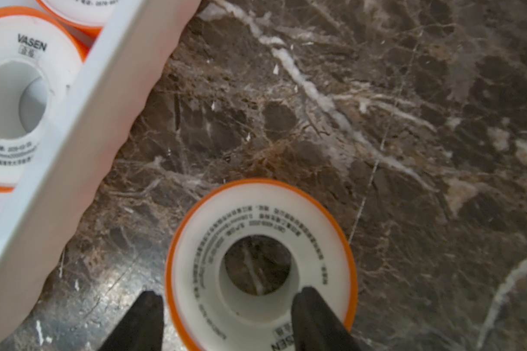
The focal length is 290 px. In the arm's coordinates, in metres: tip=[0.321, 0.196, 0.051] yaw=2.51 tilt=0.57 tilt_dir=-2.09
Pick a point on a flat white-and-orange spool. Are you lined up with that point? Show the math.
Flat white-and-orange spool: at (263, 227)
Where the gripper would land: (235, 264)
Error right in the picture ~ 0.012 m
Error up in the picture ~ 0.020 m
Picture right, in the arm's axes = (cos(yaw), sin(yaw)) = (cos(2.51), sin(2.51)) = (-0.807, 0.590)
Picture up, in the arm's axes = (-sin(yaw), cos(yaw)) = (-0.590, -0.807)
Move = error right * picture right + error up * picture up = 0.012 * (-0.807, 0.590) + 0.020 * (-0.590, -0.807) = (-0.021, -0.009) m
New position = tip + move = (0.321, 0.196) + (-0.021, -0.009) = (0.300, 0.187) m
Distance to move = sqrt((-0.021)**2 + (-0.009)**2) = 0.023 m
Lined up (within 0.02 m)? 0.023 >= 0.02, so no
